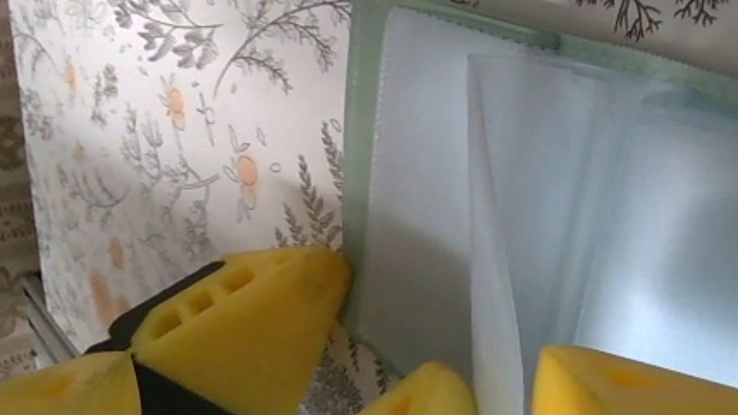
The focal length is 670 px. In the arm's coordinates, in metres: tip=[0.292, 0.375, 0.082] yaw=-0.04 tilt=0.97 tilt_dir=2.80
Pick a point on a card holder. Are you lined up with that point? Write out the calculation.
Card holder: pixel (420, 161)
Spot straight below the gripper: (610, 261)
Offset right in the picture ≈ -0.053 m
Offset up in the picture ≈ 0.011 m
Picture right, in the arm's axes = (cos(yaw), sin(yaw)) = (cos(-0.04), sin(-0.04)) = (0.999, -0.040)
Picture up, in the arm's axes = (-sin(yaw), cos(yaw)) = (0.040, 0.999)
Move = offset right × picture right + offset up × picture up = -0.053 × (0.999, -0.040) + 0.011 × (0.040, 0.999) = (-0.053, 0.013) m
New position = tip + move = (0.292, 0.375) + (-0.053, 0.013) = (0.239, 0.388) m
Distance to move = √((-0.053)² + 0.013²) = 0.055 m
Lined up (within 0.02 m)? 0.055 ≥ 0.02, so no
